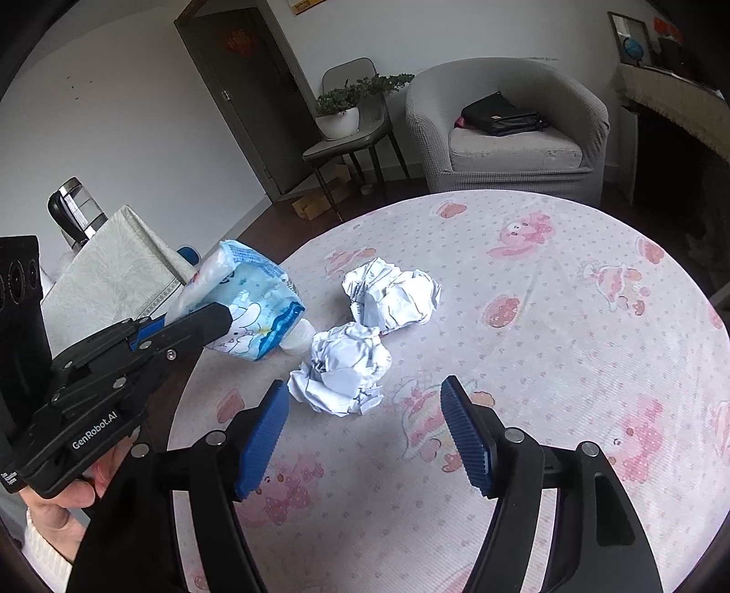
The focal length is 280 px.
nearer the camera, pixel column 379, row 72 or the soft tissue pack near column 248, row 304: soft tissue pack near column 248, row 304
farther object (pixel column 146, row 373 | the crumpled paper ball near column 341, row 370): crumpled paper ball near column 341, row 370
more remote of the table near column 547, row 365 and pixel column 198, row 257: pixel column 198, row 257
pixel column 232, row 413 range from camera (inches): 7.7
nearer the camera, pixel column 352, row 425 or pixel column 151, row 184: pixel column 352, row 425
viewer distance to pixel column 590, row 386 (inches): 4.6
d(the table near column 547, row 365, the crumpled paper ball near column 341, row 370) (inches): 4.8
